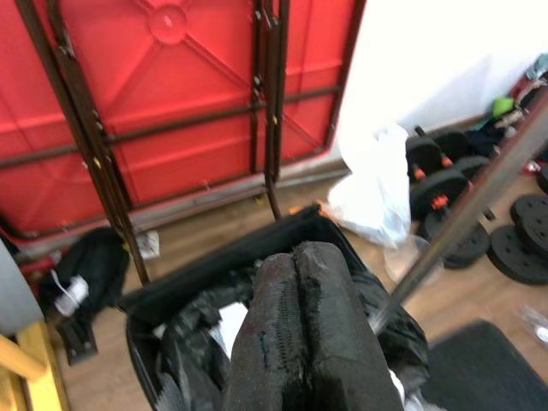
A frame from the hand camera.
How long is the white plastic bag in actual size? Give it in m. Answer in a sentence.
My estimate is 0.304 meters.
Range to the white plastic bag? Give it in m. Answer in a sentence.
I'd say 0.999 meters.
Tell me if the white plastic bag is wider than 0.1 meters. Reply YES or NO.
YES.
